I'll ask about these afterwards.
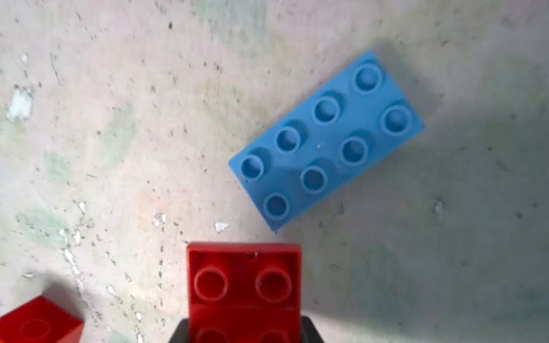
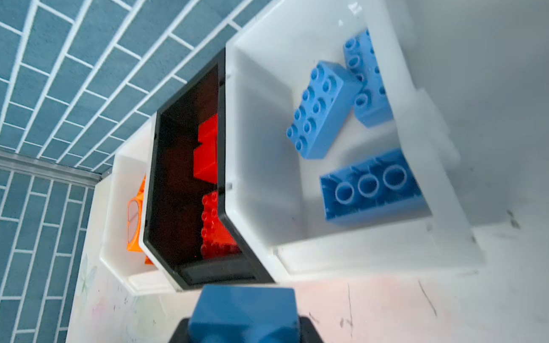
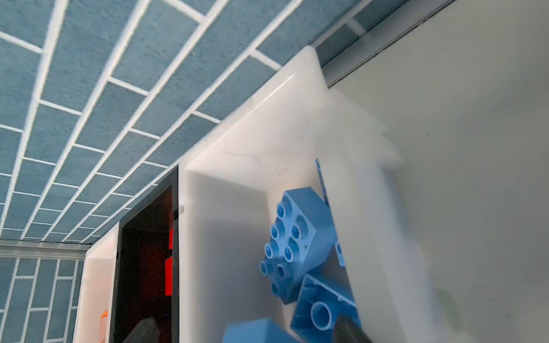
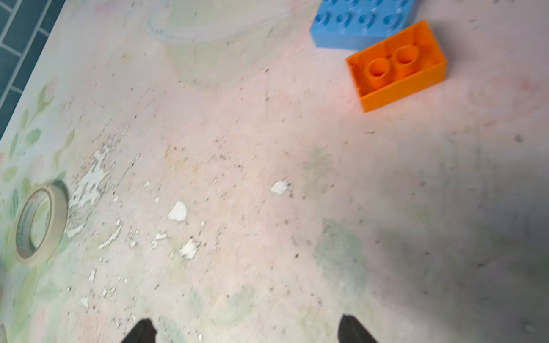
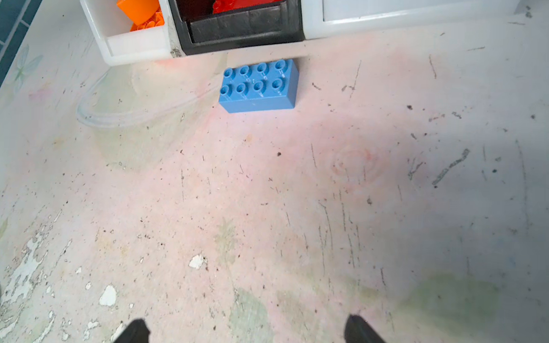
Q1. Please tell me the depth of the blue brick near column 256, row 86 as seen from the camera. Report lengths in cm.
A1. 23.5 cm

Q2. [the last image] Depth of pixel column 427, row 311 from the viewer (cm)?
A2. 17.1 cm

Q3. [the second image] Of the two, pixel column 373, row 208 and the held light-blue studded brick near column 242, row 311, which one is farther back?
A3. pixel column 373, row 208

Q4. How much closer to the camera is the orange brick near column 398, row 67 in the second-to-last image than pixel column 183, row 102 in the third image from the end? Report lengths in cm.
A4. 8.0 cm

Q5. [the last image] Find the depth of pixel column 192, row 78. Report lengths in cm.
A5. 29.8 cm

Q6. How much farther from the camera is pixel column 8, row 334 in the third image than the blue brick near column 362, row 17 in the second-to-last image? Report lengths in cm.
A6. 33.4 cm

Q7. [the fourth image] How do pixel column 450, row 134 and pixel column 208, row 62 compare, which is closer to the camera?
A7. pixel column 450, row 134

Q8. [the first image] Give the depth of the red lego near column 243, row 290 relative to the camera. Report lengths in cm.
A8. 7.5 cm

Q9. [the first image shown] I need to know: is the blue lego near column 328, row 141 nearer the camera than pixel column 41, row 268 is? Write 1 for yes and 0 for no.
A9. 1

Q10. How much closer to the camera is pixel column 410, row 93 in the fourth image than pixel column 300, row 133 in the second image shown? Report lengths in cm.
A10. 3.9 cm

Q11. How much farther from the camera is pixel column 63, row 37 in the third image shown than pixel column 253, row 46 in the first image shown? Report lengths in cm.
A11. 6.1 cm

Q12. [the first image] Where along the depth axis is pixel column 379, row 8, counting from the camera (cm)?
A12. 11.9 cm

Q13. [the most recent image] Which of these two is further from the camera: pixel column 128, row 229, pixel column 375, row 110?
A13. pixel column 128, row 229

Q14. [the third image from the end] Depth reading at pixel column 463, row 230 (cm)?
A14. 15.2 cm

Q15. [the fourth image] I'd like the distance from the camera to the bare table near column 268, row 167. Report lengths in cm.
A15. 22.8 cm

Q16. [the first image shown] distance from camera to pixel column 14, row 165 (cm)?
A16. 14.3 cm

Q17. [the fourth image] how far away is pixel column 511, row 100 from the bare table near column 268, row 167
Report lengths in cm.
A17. 15.0 cm

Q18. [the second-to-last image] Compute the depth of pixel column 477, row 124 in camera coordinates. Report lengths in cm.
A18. 18.1 cm

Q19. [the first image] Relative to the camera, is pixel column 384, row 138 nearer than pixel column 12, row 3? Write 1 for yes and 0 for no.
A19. 1

